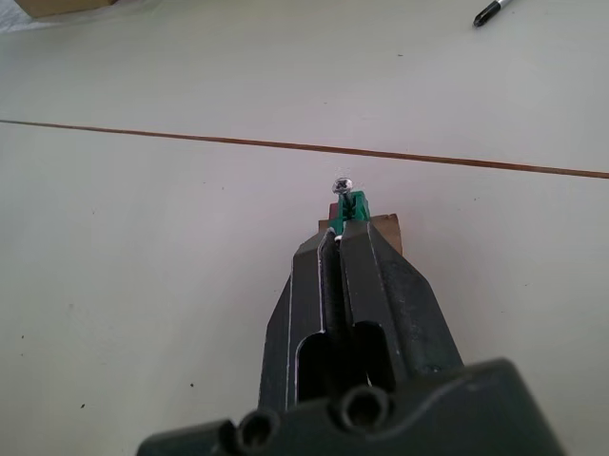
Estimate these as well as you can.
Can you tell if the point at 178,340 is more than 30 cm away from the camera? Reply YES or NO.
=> NO
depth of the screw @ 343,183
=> 12.2 cm
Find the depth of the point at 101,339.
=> 14.6 cm
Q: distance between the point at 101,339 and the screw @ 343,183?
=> 11.3 cm
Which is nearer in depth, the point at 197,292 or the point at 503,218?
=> The point at 503,218
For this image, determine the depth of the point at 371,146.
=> 15.5 cm
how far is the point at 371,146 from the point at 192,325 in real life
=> 10.0 cm
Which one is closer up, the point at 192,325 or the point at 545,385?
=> The point at 545,385
